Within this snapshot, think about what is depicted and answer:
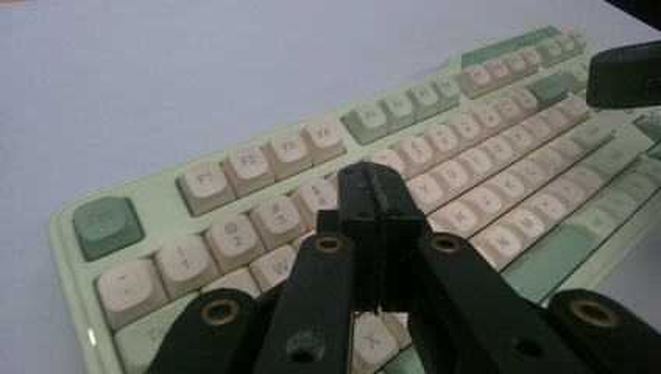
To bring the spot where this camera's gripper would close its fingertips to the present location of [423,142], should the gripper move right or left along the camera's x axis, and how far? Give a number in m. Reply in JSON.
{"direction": "right", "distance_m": 0.036}

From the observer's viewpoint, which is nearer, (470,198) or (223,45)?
(470,198)

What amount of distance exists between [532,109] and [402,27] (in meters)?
0.148

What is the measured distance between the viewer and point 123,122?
0.626 ft

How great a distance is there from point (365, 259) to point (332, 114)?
11.3 centimetres

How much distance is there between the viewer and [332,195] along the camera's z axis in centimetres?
14.0

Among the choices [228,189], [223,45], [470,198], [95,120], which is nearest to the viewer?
[228,189]

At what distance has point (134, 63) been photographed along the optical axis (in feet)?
0.722

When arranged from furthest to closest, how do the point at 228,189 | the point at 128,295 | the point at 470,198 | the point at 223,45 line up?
the point at 223,45 → the point at 470,198 → the point at 228,189 → the point at 128,295

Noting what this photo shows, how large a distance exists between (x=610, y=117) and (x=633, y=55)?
0.097 meters

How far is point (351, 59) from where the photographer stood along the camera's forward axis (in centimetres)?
26.0

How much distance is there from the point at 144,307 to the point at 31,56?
20.1 centimetres

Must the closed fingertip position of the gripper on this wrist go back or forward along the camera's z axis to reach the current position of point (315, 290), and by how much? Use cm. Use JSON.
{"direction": "back", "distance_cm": 5.5}

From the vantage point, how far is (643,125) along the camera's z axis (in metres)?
0.219

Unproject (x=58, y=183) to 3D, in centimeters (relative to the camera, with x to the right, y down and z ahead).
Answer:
(-13.2, -0.2, 16.3)

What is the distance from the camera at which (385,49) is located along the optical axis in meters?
0.276

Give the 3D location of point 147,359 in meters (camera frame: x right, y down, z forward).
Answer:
(-0.054, 0.051, 0.099)

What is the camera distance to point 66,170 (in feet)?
0.550

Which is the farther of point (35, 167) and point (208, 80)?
point (208, 80)

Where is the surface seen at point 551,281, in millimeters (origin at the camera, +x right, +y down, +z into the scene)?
(94, 40, 142)

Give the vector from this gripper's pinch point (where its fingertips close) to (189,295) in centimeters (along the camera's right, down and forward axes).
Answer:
(-5.8, 3.0, 0.1)

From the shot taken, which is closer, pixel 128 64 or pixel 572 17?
pixel 128 64

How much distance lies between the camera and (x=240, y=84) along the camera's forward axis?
22.4cm

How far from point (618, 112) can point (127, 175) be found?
1.001 ft

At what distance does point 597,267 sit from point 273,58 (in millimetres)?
229

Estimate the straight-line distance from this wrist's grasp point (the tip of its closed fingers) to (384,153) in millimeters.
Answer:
52

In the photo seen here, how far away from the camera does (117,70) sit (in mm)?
213
